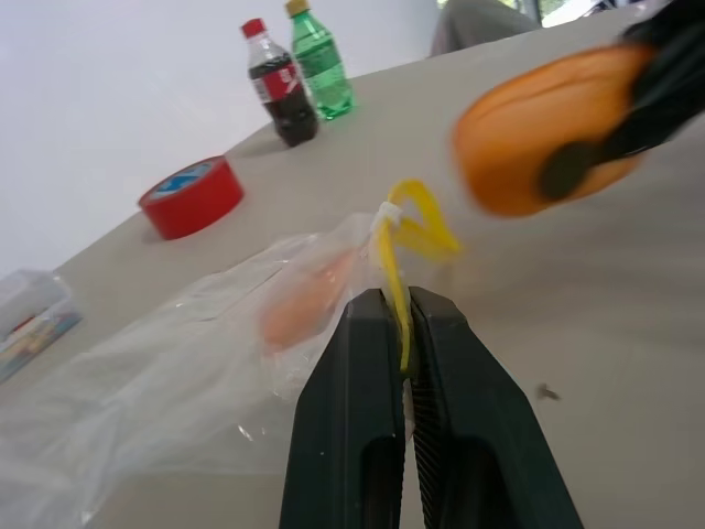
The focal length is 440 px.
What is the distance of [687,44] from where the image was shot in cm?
13.1

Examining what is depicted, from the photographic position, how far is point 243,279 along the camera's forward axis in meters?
0.314

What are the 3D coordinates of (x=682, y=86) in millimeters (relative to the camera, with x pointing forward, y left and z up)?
(131, -101, 55)

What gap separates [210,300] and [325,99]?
0.405 meters

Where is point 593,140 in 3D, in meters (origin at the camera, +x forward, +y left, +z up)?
(0.144, -0.080, 0.042)

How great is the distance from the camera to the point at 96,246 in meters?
0.579

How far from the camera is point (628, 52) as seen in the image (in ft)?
0.452

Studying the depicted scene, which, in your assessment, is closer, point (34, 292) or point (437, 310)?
point (437, 310)

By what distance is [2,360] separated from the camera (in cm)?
35.6

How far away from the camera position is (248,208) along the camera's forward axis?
471 millimetres

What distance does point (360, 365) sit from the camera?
0.068m

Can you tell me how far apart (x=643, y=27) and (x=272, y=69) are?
0.464 meters

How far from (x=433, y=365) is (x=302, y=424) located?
0.022m

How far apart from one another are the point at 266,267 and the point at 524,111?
0.218 meters

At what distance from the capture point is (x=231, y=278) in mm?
323

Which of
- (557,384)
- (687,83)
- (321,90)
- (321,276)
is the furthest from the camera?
(321,90)

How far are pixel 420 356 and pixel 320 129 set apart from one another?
1.918 ft

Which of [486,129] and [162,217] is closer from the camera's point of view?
[486,129]

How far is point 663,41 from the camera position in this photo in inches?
5.31

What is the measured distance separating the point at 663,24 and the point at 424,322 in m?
0.137

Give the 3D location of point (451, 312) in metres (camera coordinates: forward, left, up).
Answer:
(0.079, -0.018, -0.008)

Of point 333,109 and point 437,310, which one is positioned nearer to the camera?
point 437,310

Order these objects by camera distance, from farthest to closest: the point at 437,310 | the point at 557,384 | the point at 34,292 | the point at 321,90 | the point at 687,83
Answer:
the point at 321,90 > the point at 34,292 > the point at 557,384 > the point at 687,83 > the point at 437,310
